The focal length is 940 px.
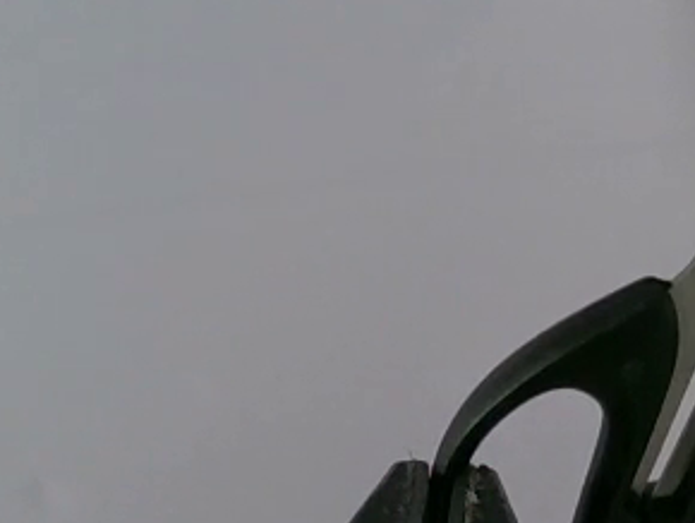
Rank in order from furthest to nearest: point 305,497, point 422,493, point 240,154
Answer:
point 240,154 > point 305,497 > point 422,493

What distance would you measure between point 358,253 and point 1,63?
19.2cm

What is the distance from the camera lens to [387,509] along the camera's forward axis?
116 mm

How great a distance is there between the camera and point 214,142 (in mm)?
491

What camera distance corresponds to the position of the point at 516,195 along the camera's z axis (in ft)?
1.642

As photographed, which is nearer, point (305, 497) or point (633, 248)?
point (305, 497)

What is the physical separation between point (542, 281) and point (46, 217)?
0.809ft

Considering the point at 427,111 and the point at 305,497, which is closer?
the point at 305,497

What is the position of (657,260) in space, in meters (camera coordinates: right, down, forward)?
(0.169, -0.001, 0.500)

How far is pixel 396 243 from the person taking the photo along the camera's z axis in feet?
1.603

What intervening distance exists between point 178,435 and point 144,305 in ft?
0.211

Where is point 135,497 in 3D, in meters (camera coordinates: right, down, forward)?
(-0.099, 0.111, 0.450)

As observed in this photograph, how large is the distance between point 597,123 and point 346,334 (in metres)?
0.182

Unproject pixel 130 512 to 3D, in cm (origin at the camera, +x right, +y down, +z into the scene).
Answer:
(-10.1, 11.8, 44.8)

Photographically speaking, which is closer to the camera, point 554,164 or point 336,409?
point 336,409

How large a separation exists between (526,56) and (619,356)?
0.413 metres

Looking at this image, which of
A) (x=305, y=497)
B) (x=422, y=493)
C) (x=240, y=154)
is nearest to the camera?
(x=422, y=493)

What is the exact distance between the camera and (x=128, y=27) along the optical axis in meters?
0.500

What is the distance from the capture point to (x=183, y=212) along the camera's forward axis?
482 millimetres

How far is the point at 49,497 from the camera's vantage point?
0.446 m

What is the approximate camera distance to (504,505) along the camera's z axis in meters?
0.118

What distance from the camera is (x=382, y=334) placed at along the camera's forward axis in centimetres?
47.7

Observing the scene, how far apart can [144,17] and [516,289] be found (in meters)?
0.230
